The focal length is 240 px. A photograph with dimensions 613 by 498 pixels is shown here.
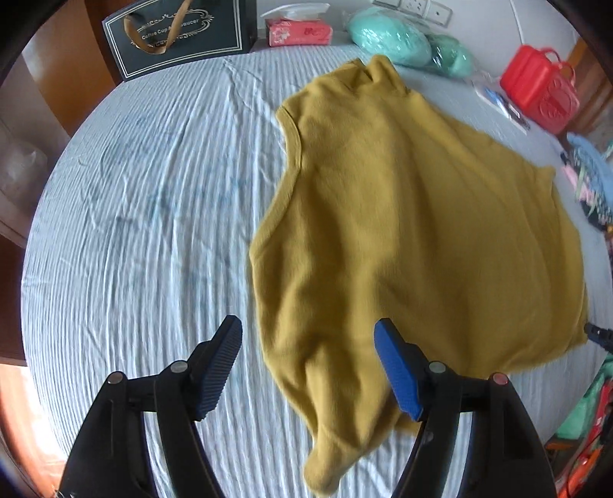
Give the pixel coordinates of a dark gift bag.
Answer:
(176,34)

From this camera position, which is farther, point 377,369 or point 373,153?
point 373,153

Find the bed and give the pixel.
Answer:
(126, 214)

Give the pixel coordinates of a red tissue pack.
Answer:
[298, 32]

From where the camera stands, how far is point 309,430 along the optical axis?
0.458ft

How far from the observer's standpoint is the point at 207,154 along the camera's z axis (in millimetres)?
210

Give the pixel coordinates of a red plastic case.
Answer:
(540, 87)

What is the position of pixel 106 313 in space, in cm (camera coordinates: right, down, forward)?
(-18.4, 4.9, 15.5)

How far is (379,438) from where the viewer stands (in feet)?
0.430

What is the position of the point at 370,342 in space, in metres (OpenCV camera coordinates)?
(0.045, 0.058, 0.154)

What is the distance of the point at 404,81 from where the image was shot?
0.295 m

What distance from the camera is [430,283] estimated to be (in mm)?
177

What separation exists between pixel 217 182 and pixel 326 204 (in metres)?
0.102

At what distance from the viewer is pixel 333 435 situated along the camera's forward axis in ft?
0.419

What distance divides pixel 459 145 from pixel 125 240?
0.399 m

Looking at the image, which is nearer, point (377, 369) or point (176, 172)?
point (377, 369)

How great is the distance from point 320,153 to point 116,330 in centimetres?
25.2

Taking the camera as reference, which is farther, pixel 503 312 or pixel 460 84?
pixel 460 84

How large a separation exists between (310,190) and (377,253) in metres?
0.078

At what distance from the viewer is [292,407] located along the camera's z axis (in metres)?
0.145

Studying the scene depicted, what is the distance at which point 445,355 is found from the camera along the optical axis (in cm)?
16.0
